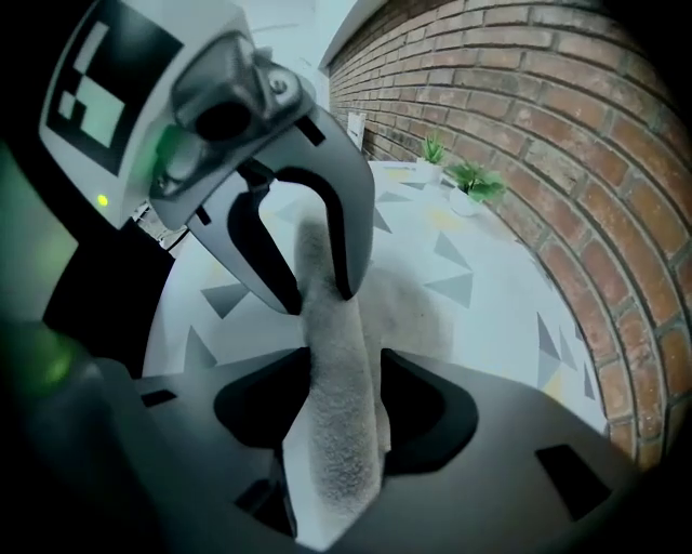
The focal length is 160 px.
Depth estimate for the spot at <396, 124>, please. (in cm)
51.2
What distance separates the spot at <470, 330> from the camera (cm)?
13.8
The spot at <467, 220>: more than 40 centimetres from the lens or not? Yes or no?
no
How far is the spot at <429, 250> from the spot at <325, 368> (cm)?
18.5
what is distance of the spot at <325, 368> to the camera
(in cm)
9.7
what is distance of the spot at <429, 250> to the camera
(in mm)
201
